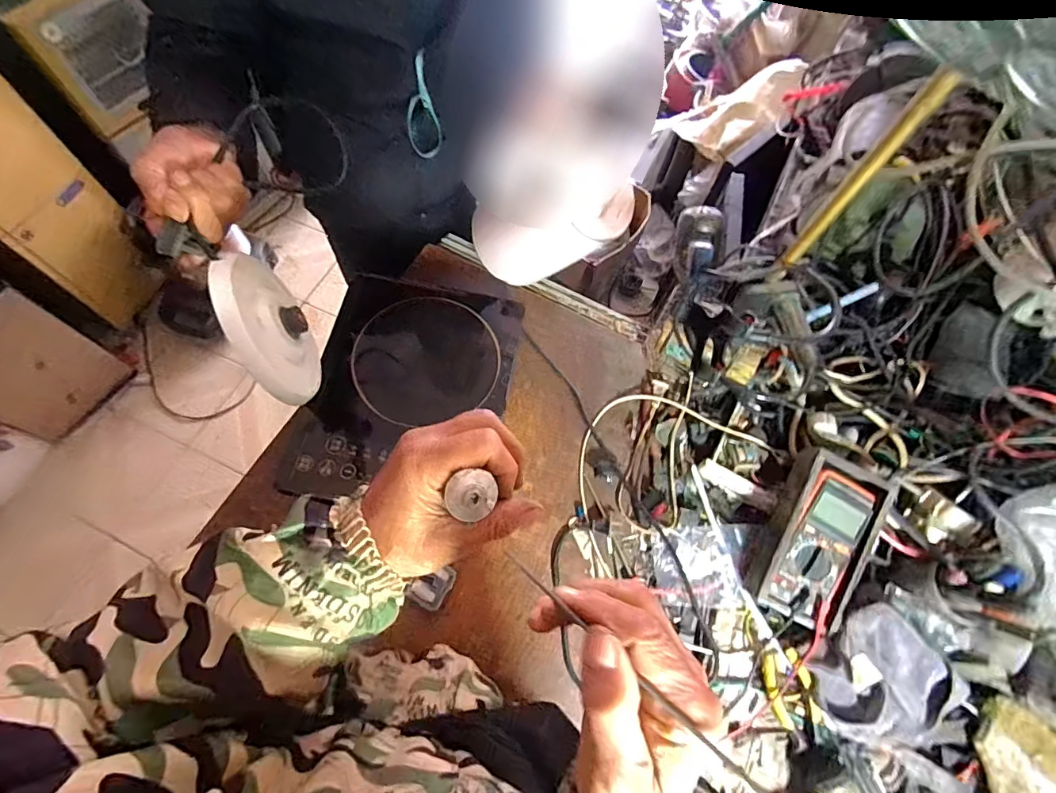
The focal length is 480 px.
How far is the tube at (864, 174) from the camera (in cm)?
44.4
